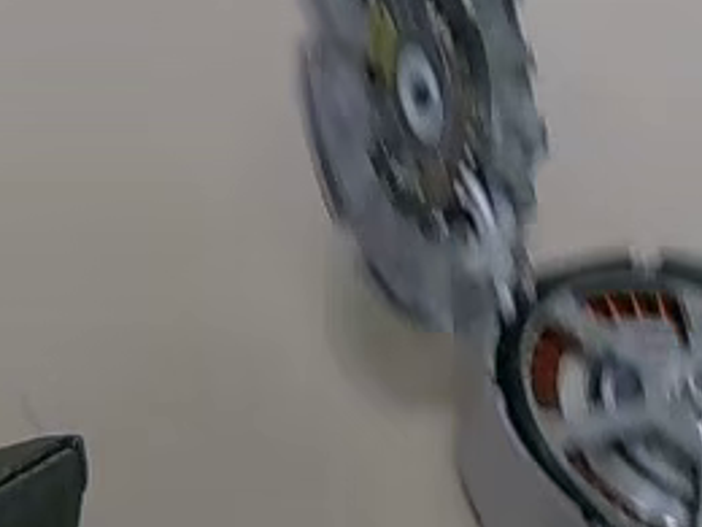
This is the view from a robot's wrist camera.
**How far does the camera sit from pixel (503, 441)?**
Roughly 0.197 m.

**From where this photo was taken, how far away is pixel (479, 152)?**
Roughly 0.213 m.

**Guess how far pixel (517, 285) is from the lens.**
Roughly 0.217 m.

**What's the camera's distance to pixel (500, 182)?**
Roughly 0.217 m.

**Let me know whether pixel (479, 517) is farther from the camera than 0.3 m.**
No.

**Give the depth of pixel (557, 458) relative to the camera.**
Roughly 0.193 m.

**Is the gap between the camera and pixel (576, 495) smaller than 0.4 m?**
Yes.

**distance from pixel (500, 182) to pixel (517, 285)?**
Roughly 0.021 m.

